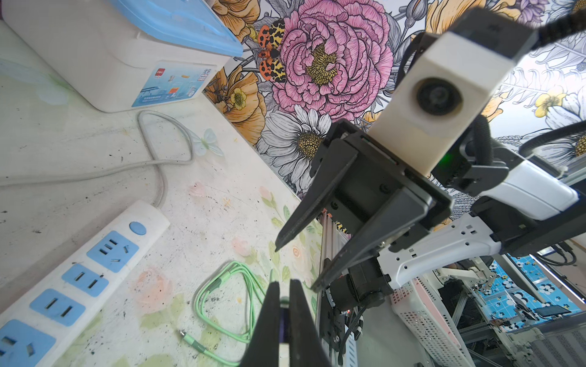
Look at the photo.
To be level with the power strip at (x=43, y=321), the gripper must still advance 37 millimeters.
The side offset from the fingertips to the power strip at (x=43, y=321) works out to 196 millimeters left.
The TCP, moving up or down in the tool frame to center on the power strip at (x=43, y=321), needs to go 84 millimeters down.
